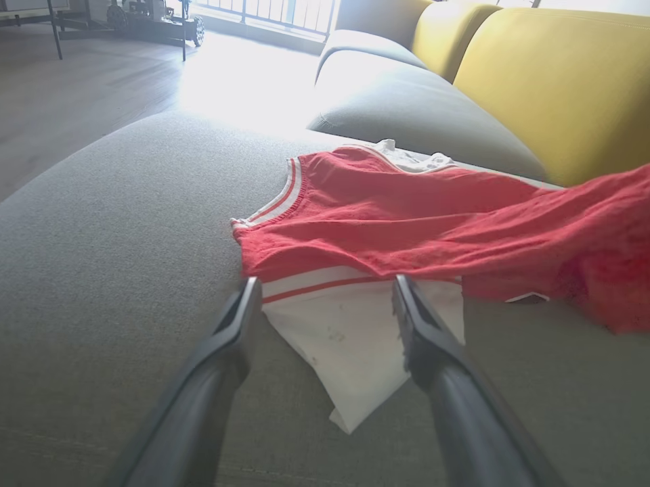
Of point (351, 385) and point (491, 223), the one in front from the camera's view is point (351, 385).
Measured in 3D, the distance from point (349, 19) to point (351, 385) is 265 centimetres.
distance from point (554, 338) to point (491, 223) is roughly 10 centimetres
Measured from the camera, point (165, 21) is 208 centimetres away.
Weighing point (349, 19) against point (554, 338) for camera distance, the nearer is point (554, 338).
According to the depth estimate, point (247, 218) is 27 centimetres from the camera.
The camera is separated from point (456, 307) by 23 centimetres.
